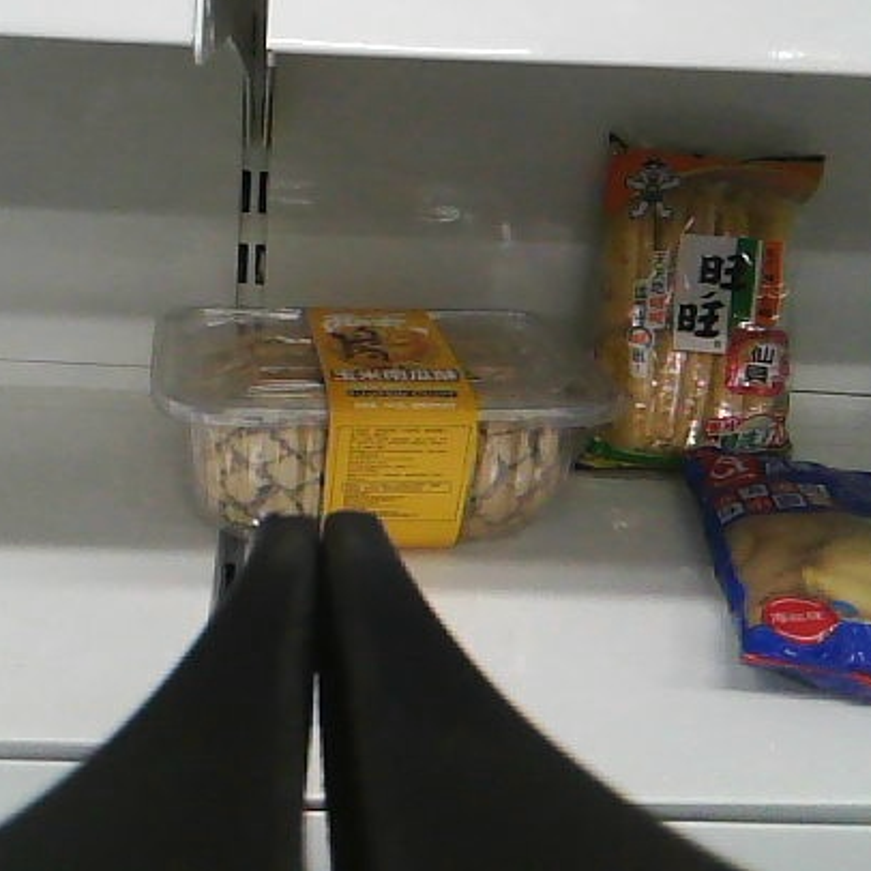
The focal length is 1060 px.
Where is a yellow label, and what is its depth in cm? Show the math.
Position in the image: (402, 402)
Endpoints: (329, 432), (476, 419)
Size in the image = √((476 − 329)² + (432 − 419)²) = 148 px
Actual size ≈ 7.1 cm
Depth = focal length × actual size / size in the image = 1060 × 7.1 / 148 = 50.9 cm
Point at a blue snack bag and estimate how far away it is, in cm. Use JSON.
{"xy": [846, 601], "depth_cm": 46.3}
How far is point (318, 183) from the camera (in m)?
0.683
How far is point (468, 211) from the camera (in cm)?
69.0
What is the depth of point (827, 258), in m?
0.706
